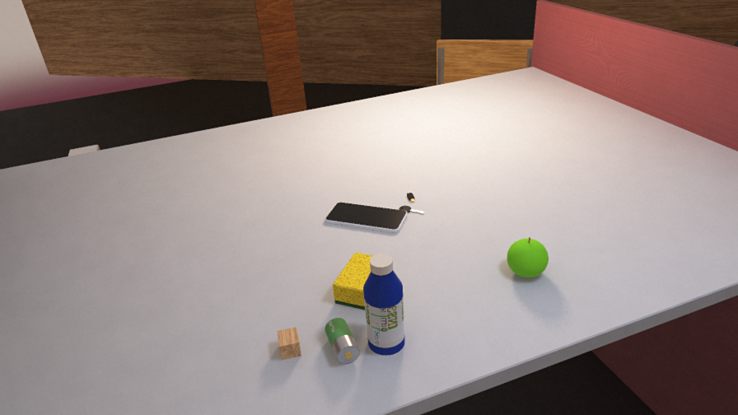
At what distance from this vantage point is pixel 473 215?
1.056 meters

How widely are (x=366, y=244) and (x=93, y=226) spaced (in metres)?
0.578

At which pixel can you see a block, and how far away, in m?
[289, 343], 0.753 m

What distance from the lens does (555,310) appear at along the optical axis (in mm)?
813

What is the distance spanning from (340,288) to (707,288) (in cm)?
56.6

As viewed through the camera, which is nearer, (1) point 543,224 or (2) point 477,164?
(1) point 543,224

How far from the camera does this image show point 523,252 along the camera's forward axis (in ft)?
2.799

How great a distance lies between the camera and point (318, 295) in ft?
2.886

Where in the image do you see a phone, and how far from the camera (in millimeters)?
[366,217], 1058 millimeters

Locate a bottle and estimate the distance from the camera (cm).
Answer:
(384, 307), 71.3 cm

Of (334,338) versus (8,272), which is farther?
(8,272)

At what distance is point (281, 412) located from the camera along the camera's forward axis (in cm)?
68.7

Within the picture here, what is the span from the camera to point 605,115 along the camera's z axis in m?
1.434

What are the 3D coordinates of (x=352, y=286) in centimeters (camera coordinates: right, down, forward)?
(-2.6, 12.2, 83.0)

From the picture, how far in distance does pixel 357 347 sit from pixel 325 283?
0.185 m

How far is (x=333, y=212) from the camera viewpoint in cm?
108.4

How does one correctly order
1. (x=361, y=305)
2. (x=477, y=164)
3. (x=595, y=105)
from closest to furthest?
(x=361, y=305), (x=477, y=164), (x=595, y=105)

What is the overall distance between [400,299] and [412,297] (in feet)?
0.463

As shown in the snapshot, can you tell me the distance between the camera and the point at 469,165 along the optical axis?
4.069 ft

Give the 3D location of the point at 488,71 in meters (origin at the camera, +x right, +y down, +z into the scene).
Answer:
(0.522, -0.598, 2.372)

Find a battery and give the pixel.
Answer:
[342,341]
